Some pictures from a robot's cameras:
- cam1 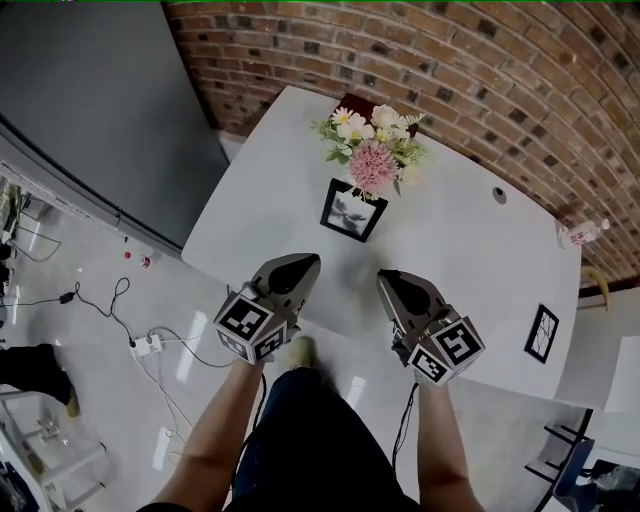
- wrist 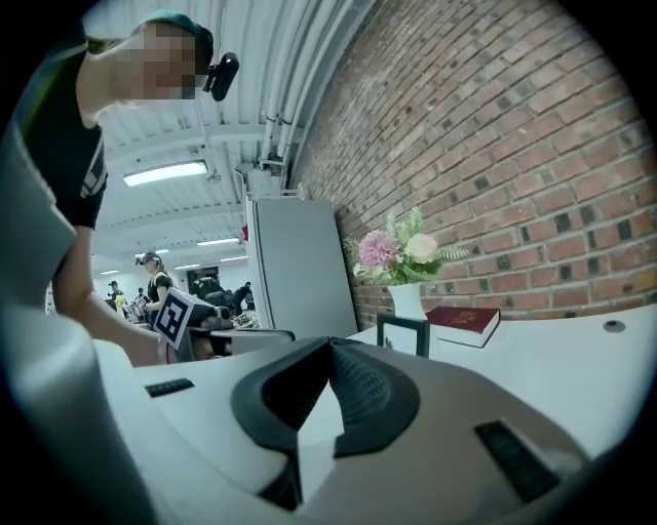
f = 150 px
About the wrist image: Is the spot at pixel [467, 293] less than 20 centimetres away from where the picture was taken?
no

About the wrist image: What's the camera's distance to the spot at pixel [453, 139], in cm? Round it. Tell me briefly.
35 centimetres, roughly.

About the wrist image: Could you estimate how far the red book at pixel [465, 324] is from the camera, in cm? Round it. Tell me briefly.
30 centimetres, roughly.

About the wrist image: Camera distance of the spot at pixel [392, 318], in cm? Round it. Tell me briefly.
Roughly 25 centimetres from the viewpoint.

